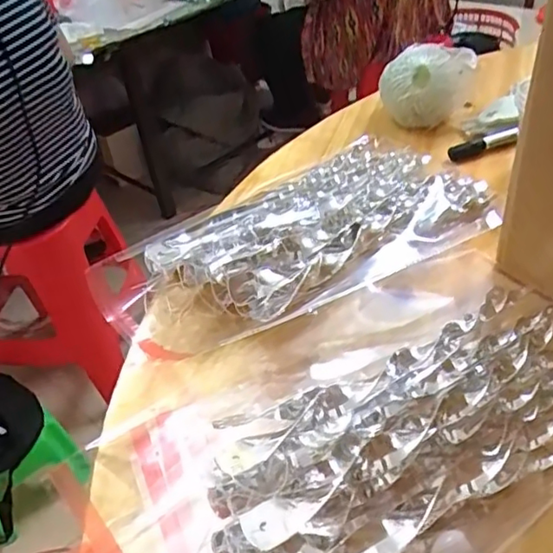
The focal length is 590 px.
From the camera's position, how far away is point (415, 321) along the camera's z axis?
490 mm

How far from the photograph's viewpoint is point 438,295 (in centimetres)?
50.2

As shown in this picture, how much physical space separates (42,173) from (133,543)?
3.071 feet

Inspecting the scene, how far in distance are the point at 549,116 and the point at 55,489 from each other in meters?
1.23

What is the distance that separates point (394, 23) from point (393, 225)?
152.1cm

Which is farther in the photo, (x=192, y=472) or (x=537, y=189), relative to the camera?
(x=537, y=189)

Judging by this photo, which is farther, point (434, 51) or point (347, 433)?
point (434, 51)

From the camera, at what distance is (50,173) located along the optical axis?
44.69 inches

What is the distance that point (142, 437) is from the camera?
16.43 inches

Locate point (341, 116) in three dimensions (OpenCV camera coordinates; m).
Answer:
(0.088, -0.215, 0.794)

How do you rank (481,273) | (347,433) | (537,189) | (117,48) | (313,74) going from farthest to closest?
(313,74)
(117,48)
(481,273)
(537,189)
(347,433)

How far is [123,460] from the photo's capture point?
404 millimetres

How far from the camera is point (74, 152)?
1182mm

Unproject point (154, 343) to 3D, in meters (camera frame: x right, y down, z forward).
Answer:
(-0.100, 0.055, 0.485)

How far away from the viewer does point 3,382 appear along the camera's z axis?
3.977ft

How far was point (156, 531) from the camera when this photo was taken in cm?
36.3

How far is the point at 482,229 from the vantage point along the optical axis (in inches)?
21.91

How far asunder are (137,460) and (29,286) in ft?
3.15

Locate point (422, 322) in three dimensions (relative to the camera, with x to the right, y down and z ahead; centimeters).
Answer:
(12.1, 3.9, 49.2)

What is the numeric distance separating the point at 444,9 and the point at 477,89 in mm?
1151

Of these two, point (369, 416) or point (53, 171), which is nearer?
point (369, 416)

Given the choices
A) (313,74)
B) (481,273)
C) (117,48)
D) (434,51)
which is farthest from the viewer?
(313,74)

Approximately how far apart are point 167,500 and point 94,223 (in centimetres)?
100.1
